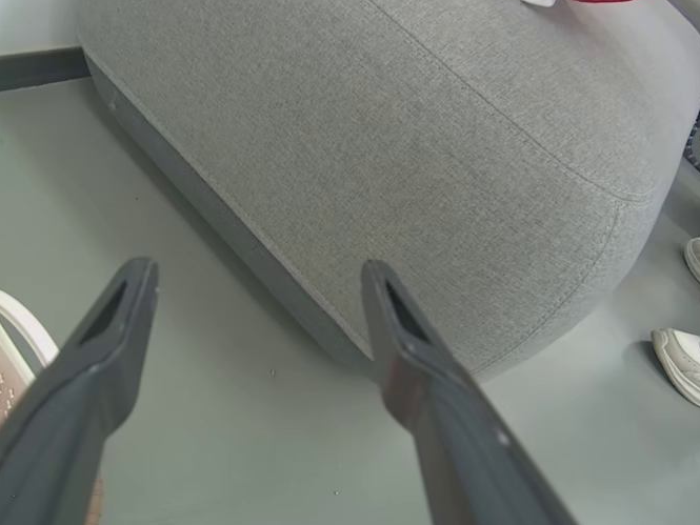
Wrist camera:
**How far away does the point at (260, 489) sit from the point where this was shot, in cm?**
45.6

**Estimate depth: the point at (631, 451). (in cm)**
76.4

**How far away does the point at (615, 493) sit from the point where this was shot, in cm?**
69.9

